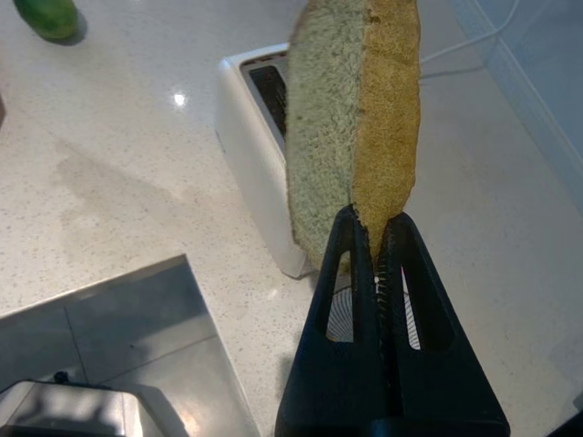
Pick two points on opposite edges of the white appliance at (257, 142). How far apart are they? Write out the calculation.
Real span ~ 22.7 cm
Opposite edges: (247, 52), (271, 255)
Span in the image = sqrt((271 - 247)**2 + (255 - 52)**2) = 204 px
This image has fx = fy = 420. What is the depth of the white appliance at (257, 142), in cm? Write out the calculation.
Depth = focal length * real span / span in the image = 420 * 22.7 / 204 = 46.7 cm
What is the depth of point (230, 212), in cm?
55.6
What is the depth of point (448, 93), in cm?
73.4
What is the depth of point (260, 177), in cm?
44.2
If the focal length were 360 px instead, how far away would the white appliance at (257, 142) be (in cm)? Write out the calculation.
Depth = focal length * real span / span in the image = 360 * 22.7 / 204 = 40.1 cm
